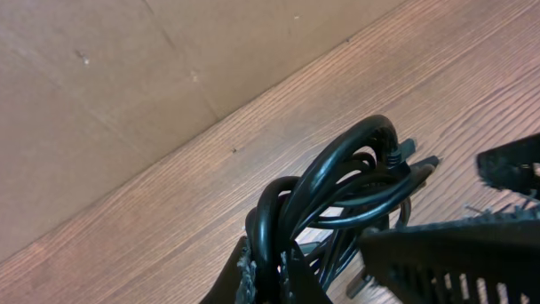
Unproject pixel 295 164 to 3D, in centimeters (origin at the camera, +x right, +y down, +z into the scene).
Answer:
(4.2, 2.1, 47.2)

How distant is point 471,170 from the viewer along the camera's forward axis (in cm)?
41.0

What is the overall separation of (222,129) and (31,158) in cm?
28.0

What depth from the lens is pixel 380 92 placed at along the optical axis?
0.500 m

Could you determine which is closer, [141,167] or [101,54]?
[101,54]

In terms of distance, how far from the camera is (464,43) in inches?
20.13

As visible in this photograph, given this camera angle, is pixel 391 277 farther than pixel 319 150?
No

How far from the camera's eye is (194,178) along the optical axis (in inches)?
19.64

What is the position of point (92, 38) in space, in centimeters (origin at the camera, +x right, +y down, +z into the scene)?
(-20.6, -13.2, 33.6)

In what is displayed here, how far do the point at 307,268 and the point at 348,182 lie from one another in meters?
0.048

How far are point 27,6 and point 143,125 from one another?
0.205 m

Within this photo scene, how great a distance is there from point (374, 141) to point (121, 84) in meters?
0.380

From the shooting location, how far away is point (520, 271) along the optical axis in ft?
0.185

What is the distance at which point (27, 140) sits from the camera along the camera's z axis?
377 mm

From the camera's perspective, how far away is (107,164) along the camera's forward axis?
477 millimetres

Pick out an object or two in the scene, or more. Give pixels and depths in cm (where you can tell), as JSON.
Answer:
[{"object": "cables", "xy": [353, 195]}, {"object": "tan wall panel", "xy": [123, 80], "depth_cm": 39.1}]

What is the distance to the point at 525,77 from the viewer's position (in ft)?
1.498

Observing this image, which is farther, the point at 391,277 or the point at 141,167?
the point at 141,167
